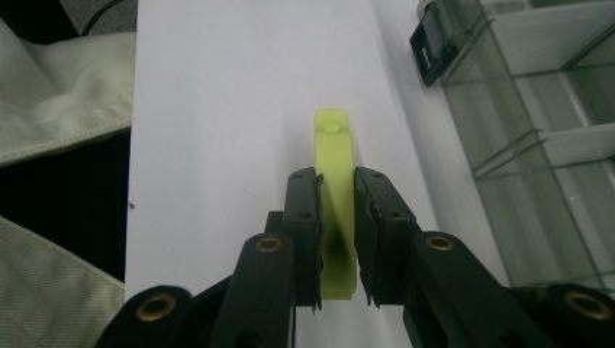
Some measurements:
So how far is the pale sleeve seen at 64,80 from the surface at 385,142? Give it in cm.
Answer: 22 cm
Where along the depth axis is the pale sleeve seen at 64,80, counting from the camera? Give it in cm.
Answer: 22 cm
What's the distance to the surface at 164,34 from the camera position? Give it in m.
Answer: 0.16 m
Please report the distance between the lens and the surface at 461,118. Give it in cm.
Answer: 14 cm
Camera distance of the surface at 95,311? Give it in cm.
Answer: 15 cm
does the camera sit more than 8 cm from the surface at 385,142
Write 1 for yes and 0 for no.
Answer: 1
